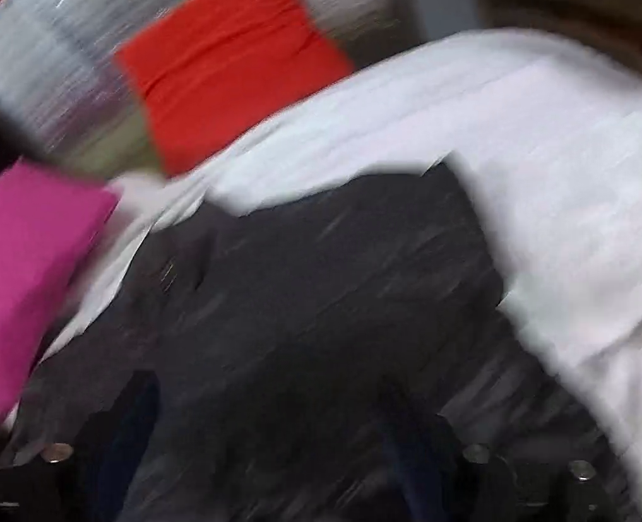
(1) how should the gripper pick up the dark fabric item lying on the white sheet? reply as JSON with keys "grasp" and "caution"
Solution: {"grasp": "pinch a raised fold or edge of the dark fabric and lift slowly", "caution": "it's limp, so avoid catching the white sheet underneath"}
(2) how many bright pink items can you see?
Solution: There is one bright pink item, at the left edge.
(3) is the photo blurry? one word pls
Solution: Yes
(4) Not the pixel distance, the real one: how far is the surface at x=577, y=322 from the jacket at x=319, y=282 in millimetres?
Solution: 168 millimetres.
